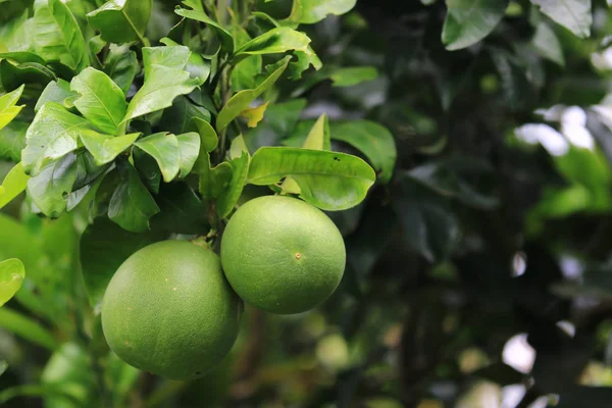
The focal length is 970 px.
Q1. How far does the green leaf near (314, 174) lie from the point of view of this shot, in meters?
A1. Approx. 0.782 meters.

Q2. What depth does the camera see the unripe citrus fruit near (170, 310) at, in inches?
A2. Approx. 29.1 inches.

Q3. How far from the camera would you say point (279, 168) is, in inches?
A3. Approx. 30.6 inches.

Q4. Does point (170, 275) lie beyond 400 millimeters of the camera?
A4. Yes.

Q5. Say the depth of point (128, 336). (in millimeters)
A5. Approx. 745 millimeters.

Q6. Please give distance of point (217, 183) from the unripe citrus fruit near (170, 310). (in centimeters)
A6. Approx. 11.5 centimeters.

